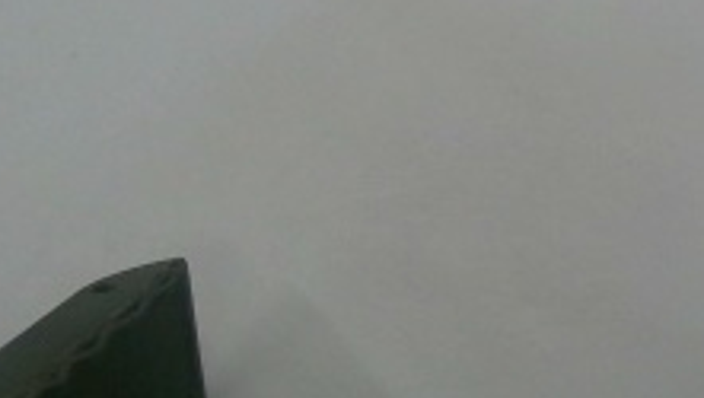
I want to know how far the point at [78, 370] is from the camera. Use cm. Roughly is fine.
Roughly 7 centimeters
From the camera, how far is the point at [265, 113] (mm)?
Roughly 124 millimeters
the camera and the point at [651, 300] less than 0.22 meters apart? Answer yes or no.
Yes
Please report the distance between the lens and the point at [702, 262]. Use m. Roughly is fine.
Roughly 0.10 meters
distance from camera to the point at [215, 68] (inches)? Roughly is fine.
Roughly 5 inches
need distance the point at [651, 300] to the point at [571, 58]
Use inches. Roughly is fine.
Roughly 2 inches
